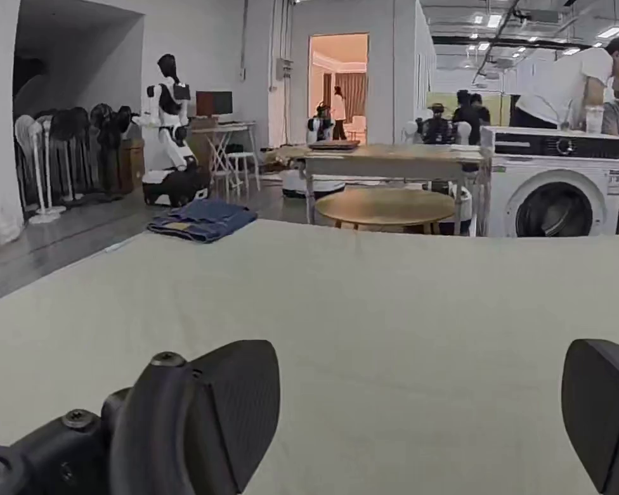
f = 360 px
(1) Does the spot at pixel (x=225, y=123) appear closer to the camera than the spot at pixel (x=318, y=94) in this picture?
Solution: yes
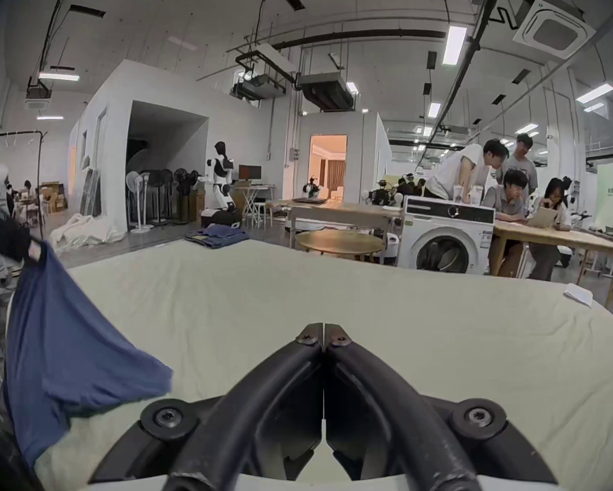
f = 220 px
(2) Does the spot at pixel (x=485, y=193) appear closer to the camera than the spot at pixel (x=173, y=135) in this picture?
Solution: yes
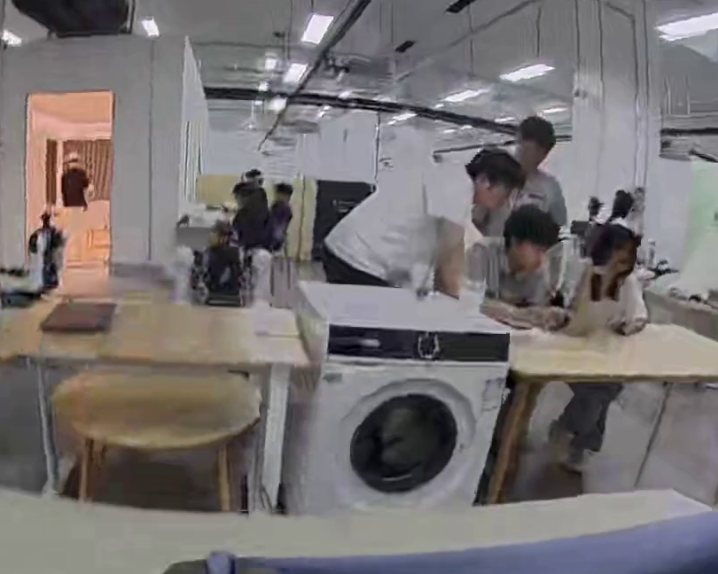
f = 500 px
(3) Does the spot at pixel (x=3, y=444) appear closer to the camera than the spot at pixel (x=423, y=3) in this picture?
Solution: yes
